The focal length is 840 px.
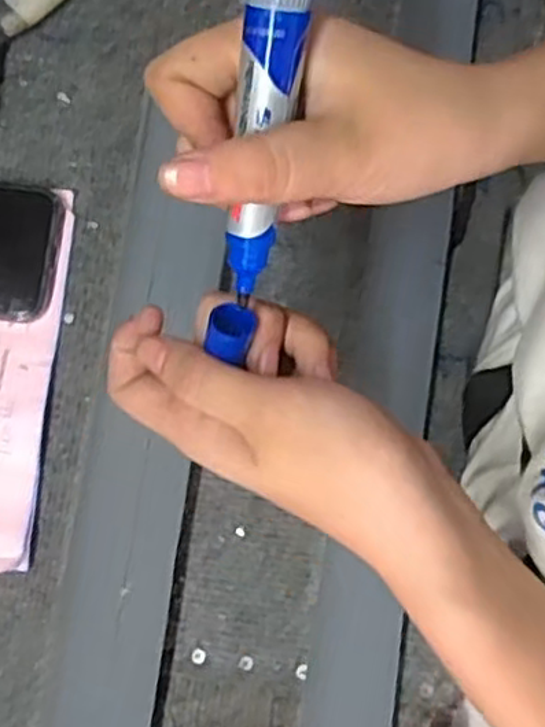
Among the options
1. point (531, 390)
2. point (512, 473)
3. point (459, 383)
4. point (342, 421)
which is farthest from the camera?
point (459, 383)

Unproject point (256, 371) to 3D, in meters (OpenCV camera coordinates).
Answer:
(-0.006, 0.002, 0.295)

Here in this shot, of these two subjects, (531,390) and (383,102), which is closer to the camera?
(383,102)

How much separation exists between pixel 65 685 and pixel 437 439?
0.22 m

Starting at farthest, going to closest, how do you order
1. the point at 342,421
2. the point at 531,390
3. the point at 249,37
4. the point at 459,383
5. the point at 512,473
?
1. the point at 459,383
2. the point at 512,473
3. the point at 531,390
4. the point at 342,421
5. the point at 249,37

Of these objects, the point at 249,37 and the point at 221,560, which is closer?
the point at 249,37

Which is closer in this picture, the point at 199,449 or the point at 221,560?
the point at 199,449

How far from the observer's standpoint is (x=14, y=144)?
446mm

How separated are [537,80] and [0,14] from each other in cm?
29.7

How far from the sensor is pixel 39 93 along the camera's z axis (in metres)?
0.45

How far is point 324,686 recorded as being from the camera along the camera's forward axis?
43.2 cm

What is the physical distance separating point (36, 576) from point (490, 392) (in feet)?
0.80

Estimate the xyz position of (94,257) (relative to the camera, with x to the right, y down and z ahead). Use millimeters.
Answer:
(-96, -57, 444)

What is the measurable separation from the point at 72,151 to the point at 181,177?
0.773ft

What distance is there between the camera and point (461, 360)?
0.45 metres

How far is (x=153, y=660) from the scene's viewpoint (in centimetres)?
42.3

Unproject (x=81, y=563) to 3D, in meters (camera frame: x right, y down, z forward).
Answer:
(-0.096, 0.099, 0.428)

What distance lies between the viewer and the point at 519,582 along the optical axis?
304 mm

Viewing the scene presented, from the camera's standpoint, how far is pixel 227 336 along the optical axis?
0.929 feet

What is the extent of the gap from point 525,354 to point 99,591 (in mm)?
235

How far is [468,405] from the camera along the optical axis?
42.7 centimetres

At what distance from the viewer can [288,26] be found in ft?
0.75

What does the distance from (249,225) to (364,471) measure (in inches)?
3.34
